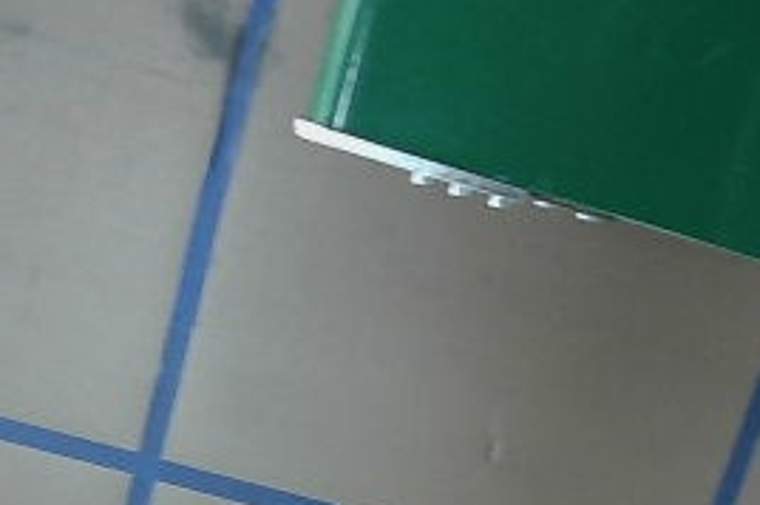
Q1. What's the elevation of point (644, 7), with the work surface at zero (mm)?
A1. 72 mm.

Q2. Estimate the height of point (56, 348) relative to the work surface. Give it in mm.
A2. 0 mm.

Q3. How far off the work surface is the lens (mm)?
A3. 519 mm.

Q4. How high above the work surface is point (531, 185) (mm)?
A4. 72 mm.

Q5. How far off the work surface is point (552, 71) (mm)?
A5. 72 mm.

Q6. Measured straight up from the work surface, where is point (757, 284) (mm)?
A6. 0 mm.

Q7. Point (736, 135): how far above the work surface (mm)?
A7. 72 mm.

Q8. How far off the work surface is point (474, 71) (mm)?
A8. 73 mm.

